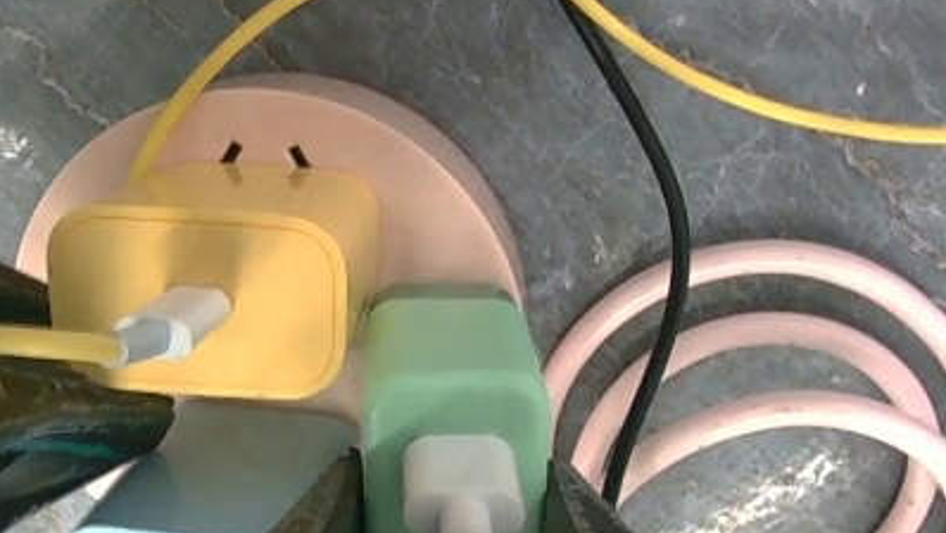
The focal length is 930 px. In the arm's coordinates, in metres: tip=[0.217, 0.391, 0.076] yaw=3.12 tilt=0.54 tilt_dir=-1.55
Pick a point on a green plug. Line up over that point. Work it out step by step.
Green plug: at (452, 362)
Where the gripper would land: (454, 481)
Gap right in the image ≈ 0.000 m
Gap up in the image ≈ 0.024 m
Image right, in the arm's axes = (cos(yaw), sin(yaw)) = (cos(3.12), sin(3.12)) = (-1.000, 0.022)
Image up, in the arm's axes = (-sin(yaw), cos(yaw)) = (-0.022, -1.000)
Move = gap right × image right + gap up × image up = 0.000 × (-1.000, 0.022) + 0.024 × (-0.022, -1.000) = (-0.001, -0.024) m
Target = tip + move = (0.217, 0.391) + (-0.001, -0.024) = (0.216, 0.367) m
Distance to move = √((-0.001)² + (-0.024)²) = 0.024 m
Lined up before moving (within 0.02 m)? 0.024 ≥ 0.02, so no
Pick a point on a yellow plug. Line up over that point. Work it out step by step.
Yellow plug: at (284, 241)
Where the gripper would land: (454, 481)
Gap right in the image ≈ -0.023 m
Gap up in the image ≈ 0.042 m
Image right, in the arm's axes = (cos(yaw), sin(yaw)) = (cos(3.12), sin(3.12)) = (-1.000, 0.022)
Image up, in the arm's axes = (-sin(yaw), cos(yaw)) = (-0.022, -1.000)
Move = gap right × image right + gap up × image up = -0.023 × (-1.000, 0.022) + 0.042 × (-0.022, -1.000) = (0.022, -0.043) m
Target = tip + move = (0.217, 0.391) + (0.022, -0.043) = (0.239, 0.348) m
Distance to move = √(0.022² + (-0.043)²) = 0.048 m
Lined up before moving (within 0.02 m)? 0.048 ≥ 0.02, so no
